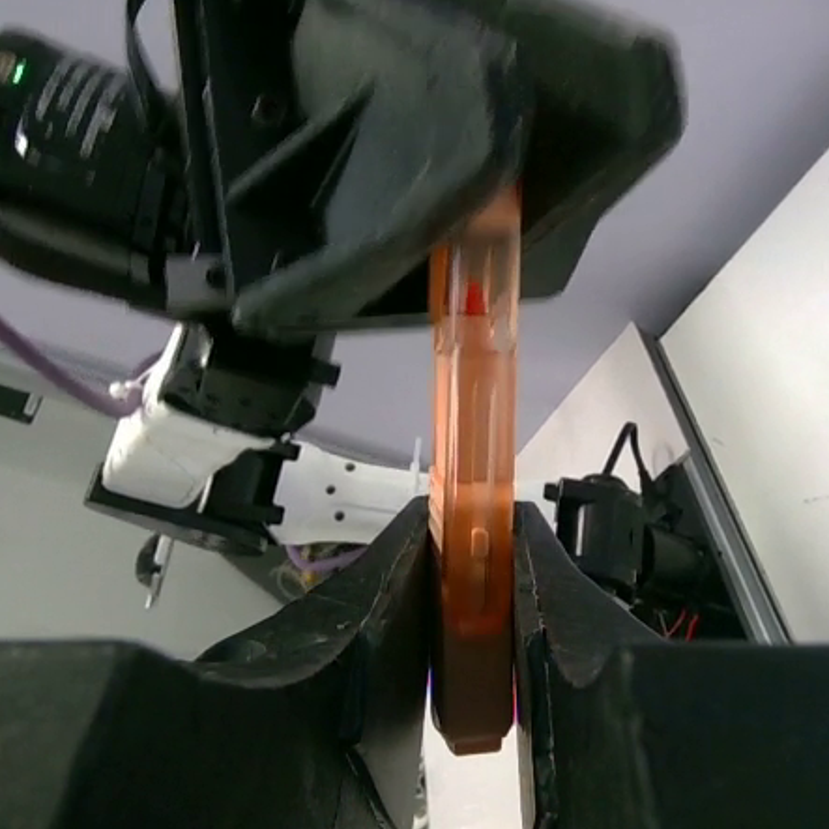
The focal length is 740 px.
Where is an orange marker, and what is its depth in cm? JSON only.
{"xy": [476, 266], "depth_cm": 11.4}
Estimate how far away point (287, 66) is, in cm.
14.3
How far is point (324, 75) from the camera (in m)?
0.123
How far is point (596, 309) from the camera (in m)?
0.763
